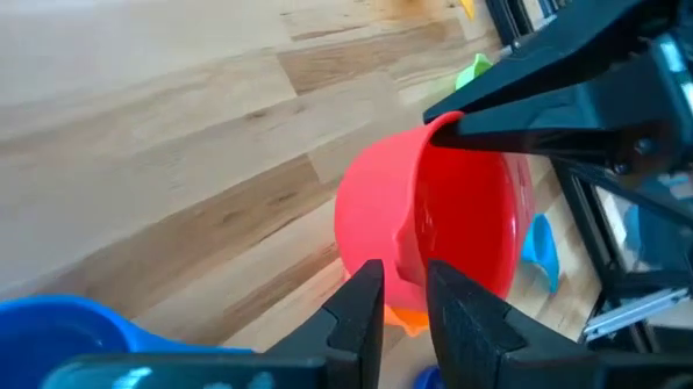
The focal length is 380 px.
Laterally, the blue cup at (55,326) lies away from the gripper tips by 17 cm left.
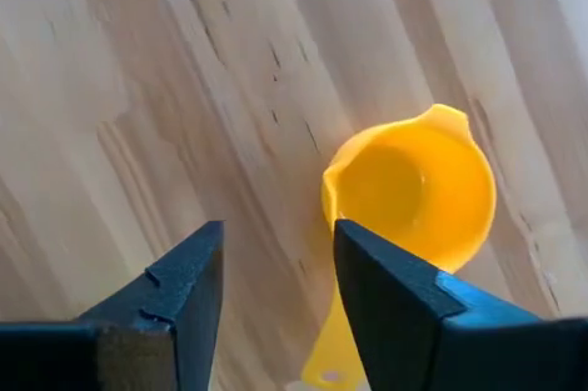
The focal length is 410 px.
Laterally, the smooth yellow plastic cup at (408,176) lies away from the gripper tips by 7 cm right.
